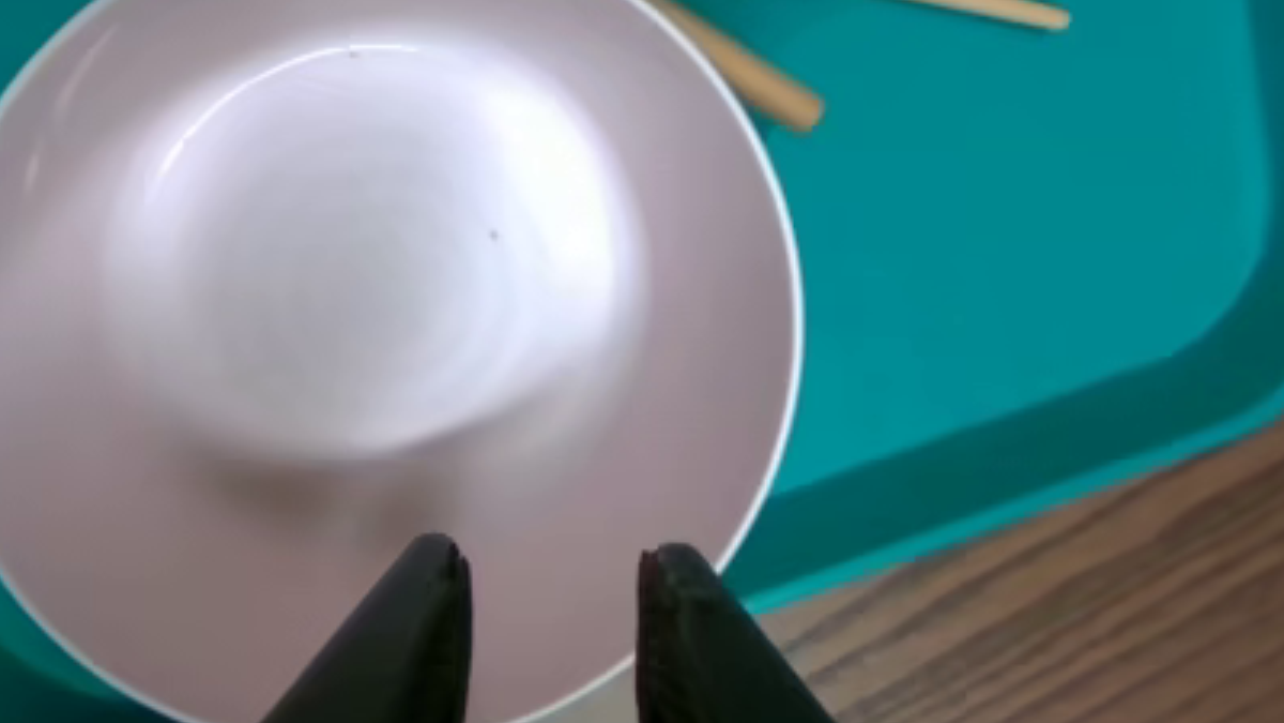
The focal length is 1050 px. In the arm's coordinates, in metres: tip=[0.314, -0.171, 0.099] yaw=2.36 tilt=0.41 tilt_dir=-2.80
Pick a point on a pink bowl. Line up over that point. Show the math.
Pink bowl: at (367, 268)
Going straight down, the gripper lands at: (456, 362)
Gap right in the image ≈ -0.015 m
Gap up in the image ≈ 0.017 m
Image right, in the arm's axes = (cos(yaw), sin(yaw)) = (cos(2.36), sin(2.36)) = (-0.710, 0.704)
Image up, in the arm's axes = (-sin(yaw), cos(yaw)) = (-0.704, -0.710)
Move = gap right × image right + gap up × image up = -0.015 × (-0.710, 0.704) + 0.017 × (-0.704, -0.710) = (-0.001, -0.023) m
New position = tip + move = (0.314, -0.171) + (-0.001, -0.023) = (0.313, -0.194) m
Distance to move = √((-0.001)² + (-0.023)²) = 0.023 m
Lined up before moving (within 0.02 m)? 0.023 ≥ 0.02, so no
